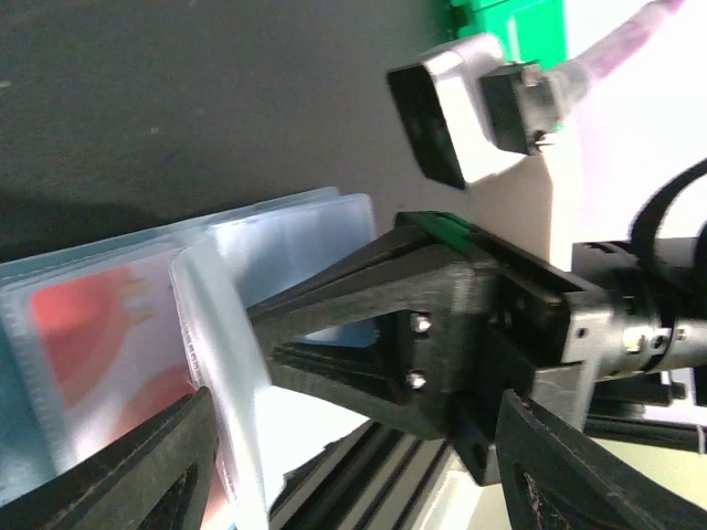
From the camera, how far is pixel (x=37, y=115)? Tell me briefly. Somewhere near 4.2 inches.
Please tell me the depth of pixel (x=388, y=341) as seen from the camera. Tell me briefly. 6.2 inches from the camera.
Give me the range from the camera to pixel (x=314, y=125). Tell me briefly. 8.0 inches, roughly.
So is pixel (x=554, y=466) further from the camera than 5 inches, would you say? No.
